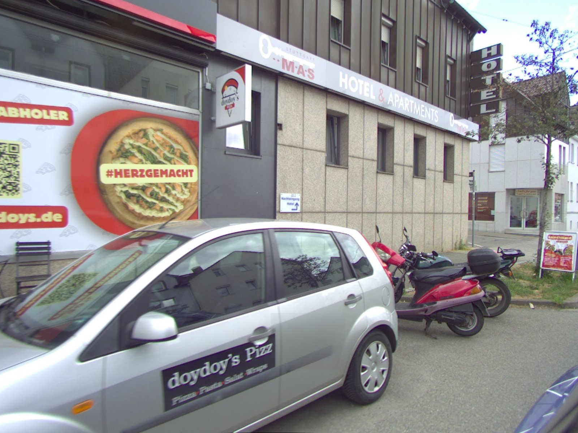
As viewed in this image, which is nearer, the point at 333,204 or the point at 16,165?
the point at 16,165

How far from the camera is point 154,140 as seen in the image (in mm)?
5926

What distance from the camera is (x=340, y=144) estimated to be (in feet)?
31.1

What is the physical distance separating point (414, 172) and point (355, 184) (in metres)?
3.64

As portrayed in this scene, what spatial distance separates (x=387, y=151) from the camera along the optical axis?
10.9 meters

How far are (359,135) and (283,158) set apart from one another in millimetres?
2836

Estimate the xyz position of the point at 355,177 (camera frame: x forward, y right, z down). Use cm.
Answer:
(952, 175, -98)

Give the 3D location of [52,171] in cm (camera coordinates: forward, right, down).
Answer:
(494, -337, -62)

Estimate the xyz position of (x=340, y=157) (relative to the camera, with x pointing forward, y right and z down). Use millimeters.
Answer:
(9474, 1355, -1502)

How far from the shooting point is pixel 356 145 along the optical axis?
9484 mm

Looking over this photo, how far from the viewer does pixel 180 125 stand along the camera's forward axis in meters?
6.23

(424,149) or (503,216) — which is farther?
(503,216)

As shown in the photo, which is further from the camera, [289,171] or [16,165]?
[289,171]

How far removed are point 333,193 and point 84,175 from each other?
18.4 ft

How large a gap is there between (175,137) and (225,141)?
1.42 m

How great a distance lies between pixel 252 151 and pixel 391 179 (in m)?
4.94

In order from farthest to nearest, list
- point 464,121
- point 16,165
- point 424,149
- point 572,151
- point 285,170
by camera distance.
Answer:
point 572,151, point 464,121, point 424,149, point 285,170, point 16,165

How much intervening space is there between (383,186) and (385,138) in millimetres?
1514

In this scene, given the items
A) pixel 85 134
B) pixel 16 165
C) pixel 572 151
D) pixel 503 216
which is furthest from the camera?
pixel 572 151

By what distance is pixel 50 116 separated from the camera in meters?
4.88

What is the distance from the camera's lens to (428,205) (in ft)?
40.2

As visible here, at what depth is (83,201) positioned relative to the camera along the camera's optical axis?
205 inches

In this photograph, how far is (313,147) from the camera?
841 centimetres
